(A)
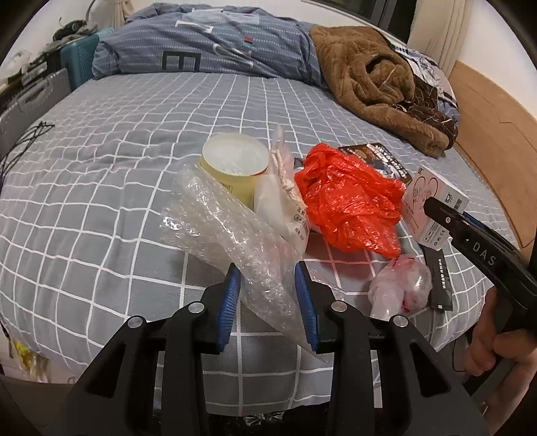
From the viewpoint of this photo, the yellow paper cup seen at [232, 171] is 17 centimetres away.
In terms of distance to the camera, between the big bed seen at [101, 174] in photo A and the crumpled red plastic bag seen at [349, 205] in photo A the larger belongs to the big bed.
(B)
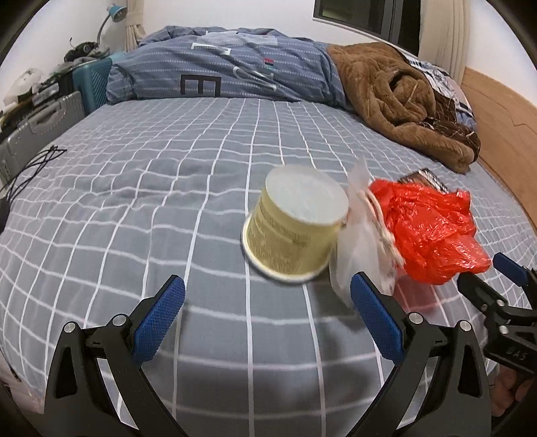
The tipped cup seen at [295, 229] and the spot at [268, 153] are 22 centimetres apart.
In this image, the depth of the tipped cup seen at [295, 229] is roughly 13 centimetres.
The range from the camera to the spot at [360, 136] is 48 centimetres.
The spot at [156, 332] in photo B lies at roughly 7 centimetres from the camera.
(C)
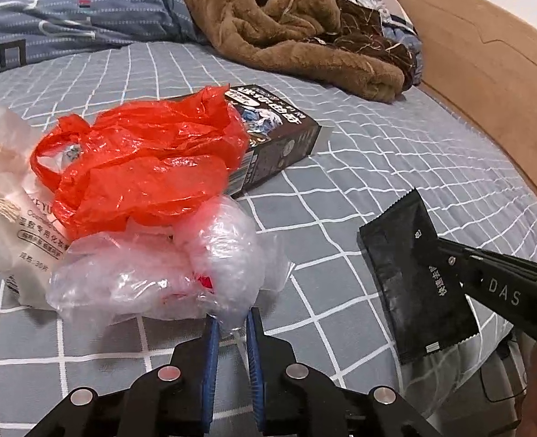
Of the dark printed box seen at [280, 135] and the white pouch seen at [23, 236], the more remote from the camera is the dark printed box.
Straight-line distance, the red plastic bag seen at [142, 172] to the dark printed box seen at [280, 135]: 13 centimetres.
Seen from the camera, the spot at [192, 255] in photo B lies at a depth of 17 centimetres.
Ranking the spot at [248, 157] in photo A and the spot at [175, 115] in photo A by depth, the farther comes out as the spot at [175, 115] in photo A.
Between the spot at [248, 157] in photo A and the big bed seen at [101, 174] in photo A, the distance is 22 centimetres.
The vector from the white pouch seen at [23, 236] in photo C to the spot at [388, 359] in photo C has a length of 22 centimetres.
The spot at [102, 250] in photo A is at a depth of 16 centimetres.
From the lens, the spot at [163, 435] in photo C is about 5 centimetres away.
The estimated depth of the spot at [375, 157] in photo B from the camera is 38 centimetres.
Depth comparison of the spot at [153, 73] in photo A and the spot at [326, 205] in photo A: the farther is the spot at [153, 73] in photo A.
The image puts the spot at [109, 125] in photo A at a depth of 29 centimetres.
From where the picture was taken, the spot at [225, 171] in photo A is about 17 centimetres away.
